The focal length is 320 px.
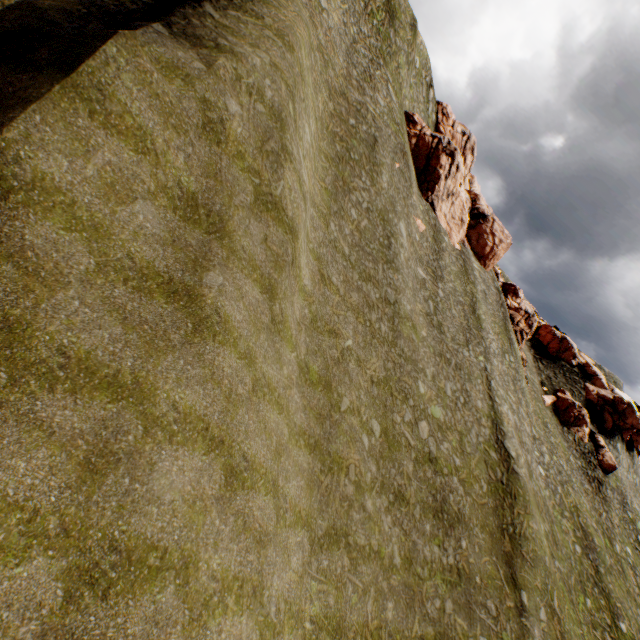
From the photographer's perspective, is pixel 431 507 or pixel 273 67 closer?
pixel 273 67

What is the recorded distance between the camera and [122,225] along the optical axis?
9.50 metres

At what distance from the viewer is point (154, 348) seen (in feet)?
30.2

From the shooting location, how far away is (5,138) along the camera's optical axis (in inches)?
304

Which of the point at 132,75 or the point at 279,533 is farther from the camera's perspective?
the point at 279,533

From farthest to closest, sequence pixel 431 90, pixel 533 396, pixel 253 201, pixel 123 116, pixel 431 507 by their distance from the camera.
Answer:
pixel 431 90 > pixel 533 396 > pixel 431 507 > pixel 253 201 > pixel 123 116

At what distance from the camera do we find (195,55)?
501 inches

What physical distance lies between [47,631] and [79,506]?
2123 mm

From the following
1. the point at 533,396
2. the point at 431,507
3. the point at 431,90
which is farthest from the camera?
the point at 431,90

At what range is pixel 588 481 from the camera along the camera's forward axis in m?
45.8

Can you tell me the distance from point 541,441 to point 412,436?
30.6 meters

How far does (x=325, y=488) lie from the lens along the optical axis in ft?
52.1

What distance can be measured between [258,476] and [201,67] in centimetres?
1549

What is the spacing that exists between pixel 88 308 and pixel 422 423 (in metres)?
22.7

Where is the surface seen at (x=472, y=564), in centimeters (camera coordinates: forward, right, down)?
(2212, 1054, 1690)

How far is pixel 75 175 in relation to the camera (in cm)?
874

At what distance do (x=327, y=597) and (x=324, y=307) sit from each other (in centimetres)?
1403

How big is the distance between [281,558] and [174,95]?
17.2 m

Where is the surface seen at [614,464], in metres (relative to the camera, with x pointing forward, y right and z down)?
(48.06, 44.23, 21.70)

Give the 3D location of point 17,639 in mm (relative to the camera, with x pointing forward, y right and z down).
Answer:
(5898, -5576, 5889)

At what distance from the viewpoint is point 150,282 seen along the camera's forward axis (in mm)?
9766

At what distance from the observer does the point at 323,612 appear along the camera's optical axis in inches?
531

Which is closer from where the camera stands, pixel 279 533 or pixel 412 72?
pixel 279 533
